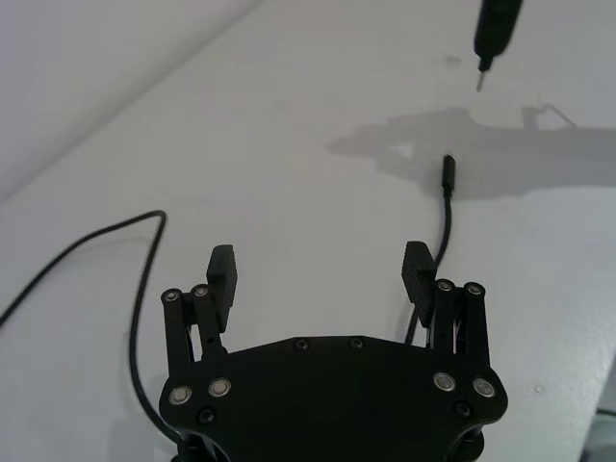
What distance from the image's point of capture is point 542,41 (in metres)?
0.412

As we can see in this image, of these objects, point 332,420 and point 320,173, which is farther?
point 320,173

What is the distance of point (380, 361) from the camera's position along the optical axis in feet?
0.371

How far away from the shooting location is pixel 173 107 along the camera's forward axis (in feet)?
1.598

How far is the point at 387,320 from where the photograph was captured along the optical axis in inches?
10.68

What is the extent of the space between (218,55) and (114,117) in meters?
0.176

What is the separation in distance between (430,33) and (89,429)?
535 millimetres

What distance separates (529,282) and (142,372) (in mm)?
287

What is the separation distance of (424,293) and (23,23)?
46.8 cm

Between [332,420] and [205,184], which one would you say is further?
[205,184]

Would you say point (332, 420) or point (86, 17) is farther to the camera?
point (86, 17)

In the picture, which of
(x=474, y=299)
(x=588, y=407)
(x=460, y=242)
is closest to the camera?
(x=474, y=299)

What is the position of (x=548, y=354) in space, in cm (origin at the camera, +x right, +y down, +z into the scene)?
(14.8, 7.5, 23.0)

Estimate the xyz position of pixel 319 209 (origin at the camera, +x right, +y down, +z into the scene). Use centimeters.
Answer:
(1.1, -2.1, 34.4)

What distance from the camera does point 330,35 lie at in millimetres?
532

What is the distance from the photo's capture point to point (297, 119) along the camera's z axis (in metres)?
0.428

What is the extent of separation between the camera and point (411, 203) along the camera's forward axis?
323mm

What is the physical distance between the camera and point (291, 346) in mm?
119

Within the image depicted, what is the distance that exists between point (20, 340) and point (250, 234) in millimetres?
214

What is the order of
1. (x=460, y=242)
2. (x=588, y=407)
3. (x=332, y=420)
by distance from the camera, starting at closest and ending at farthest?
1. (x=332, y=420)
2. (x=588, y=407)
3. (x=460, y=242)

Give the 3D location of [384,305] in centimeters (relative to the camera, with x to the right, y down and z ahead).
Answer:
(5.7, 5.4, 27.8)

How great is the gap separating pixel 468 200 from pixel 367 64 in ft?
0.804

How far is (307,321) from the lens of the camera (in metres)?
0.287
